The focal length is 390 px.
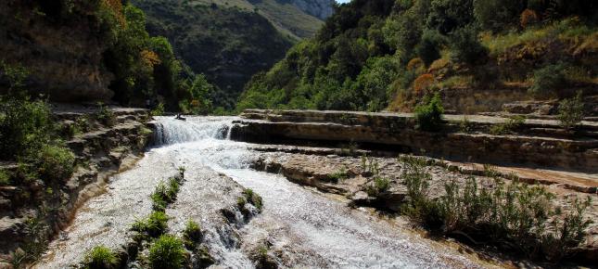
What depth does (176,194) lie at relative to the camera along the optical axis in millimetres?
9984

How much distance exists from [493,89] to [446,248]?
14612mm

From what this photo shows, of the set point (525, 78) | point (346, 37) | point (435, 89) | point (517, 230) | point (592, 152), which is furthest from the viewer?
point (346, 37)

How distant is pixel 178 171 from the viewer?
12.2m

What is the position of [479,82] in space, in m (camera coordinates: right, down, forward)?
(10.08, -2.92, 21.58)

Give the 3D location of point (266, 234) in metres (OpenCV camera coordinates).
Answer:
(-0.73, 2.24, 8.70)

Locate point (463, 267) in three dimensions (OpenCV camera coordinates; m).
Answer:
(3.42, 2.77, 8.06)

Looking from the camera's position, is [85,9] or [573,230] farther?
[85,9]

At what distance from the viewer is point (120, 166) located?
12336 millimetres

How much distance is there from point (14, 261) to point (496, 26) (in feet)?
89.6

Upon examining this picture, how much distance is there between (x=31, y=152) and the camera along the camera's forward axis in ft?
26.4

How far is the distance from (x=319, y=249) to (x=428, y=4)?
126ft

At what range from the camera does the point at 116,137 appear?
13.6 m

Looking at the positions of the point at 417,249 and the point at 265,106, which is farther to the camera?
the point at 265,106

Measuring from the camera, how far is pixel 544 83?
18.0 metres

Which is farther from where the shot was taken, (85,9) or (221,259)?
(85,9)

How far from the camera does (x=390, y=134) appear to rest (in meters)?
16.8

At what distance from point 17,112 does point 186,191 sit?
13.8 ft

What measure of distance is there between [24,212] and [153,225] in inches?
84.8

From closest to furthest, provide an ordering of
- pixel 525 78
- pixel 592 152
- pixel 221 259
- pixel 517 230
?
pixel 221 259, pixel 517 230, pixel 592 152, pixel 525 78

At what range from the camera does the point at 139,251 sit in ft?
21.6

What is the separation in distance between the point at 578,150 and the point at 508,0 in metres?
15.5

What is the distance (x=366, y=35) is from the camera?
2286 inches
